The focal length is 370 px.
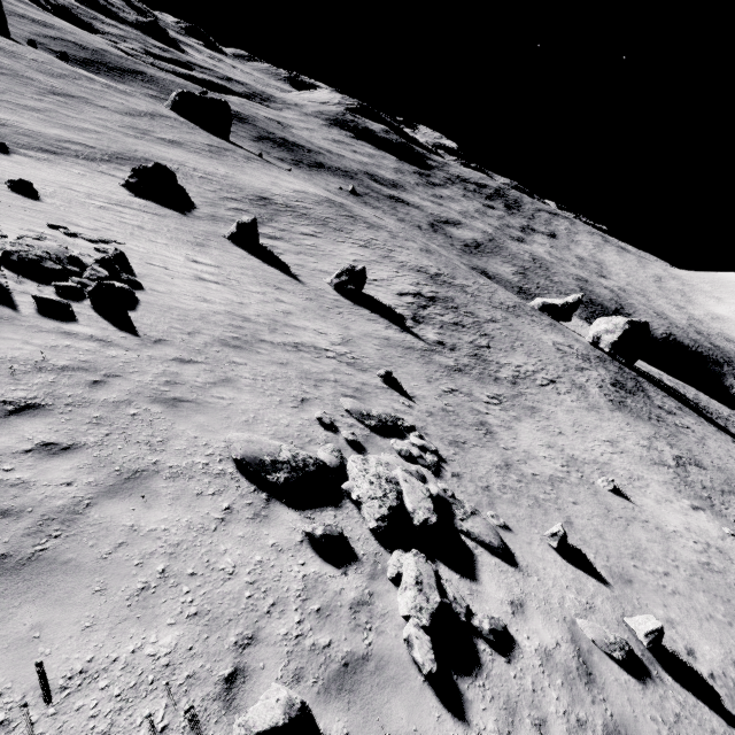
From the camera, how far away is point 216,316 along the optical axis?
44.2 feet

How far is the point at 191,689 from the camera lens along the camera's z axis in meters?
3.66

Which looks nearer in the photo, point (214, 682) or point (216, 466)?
point (214, 682)

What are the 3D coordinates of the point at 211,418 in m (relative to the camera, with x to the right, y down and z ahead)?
(-3.30, 1.08, 7.80)

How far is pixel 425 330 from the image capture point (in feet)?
89.9

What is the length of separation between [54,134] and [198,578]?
163 feet

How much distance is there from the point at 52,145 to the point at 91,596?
45047 millimetres

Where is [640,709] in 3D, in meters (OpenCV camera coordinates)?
(4.49, 5.63, 6.05)

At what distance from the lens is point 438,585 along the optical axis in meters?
6.45

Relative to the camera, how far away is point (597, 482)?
16.4 m

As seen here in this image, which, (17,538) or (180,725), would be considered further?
(17,538)

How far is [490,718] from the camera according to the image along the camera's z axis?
476cm

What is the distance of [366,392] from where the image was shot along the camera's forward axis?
44.9 feet

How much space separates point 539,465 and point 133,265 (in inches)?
728

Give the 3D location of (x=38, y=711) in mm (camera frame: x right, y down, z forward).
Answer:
(-2814, 2941, 3143)

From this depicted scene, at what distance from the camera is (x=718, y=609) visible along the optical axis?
10805 mm

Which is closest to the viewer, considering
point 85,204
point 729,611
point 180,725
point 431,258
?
point 180,725

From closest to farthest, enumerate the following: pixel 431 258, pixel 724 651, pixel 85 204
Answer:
1. pixel 724 651
2. pixel 85 204
3. pixel 431 258

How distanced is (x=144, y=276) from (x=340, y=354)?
8.27 m

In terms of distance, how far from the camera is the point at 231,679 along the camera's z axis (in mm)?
3875

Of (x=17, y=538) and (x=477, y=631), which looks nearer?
(x=17, y=538)

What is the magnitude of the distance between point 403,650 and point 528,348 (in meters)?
33.1

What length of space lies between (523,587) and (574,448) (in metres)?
14.2
